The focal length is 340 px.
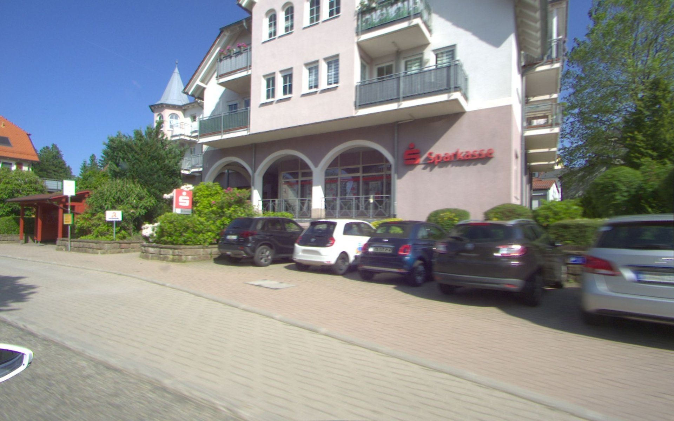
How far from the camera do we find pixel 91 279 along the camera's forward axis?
8.89 metres

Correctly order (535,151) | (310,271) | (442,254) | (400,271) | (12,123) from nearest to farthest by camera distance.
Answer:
(442,254) → (400,271) → (310,271) → (535,151) → (12,123)

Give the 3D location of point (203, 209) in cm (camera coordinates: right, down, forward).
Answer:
(-546, -30, 1403)

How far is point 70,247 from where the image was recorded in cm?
1601

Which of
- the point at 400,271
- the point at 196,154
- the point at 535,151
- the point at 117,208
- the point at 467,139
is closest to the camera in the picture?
the point at 400,271

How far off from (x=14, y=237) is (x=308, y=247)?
2135cm

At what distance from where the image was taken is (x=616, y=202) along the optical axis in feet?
36.8

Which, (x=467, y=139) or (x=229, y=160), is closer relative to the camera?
(x=467, y=139)

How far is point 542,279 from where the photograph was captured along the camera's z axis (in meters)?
6.17

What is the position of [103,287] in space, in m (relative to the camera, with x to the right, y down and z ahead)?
(-5.43, 1.56, 7.99)

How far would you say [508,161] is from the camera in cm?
1204

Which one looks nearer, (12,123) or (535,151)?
(535,151)

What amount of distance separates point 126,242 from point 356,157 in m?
11.4

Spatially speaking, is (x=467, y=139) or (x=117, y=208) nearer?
(x=467, y=139)

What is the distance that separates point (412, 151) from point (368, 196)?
8.44 feet

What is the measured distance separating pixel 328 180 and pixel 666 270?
52.4ft

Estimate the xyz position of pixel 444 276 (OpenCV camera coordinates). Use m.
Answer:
(1.89, 1.01, 6.08)

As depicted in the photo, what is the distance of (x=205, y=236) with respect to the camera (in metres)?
12.4

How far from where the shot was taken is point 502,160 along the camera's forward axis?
477 inches

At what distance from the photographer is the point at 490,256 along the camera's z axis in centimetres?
567

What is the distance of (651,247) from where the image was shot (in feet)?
16.8

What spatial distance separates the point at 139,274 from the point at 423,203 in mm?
9922

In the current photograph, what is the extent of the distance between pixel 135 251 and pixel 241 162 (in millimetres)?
6652
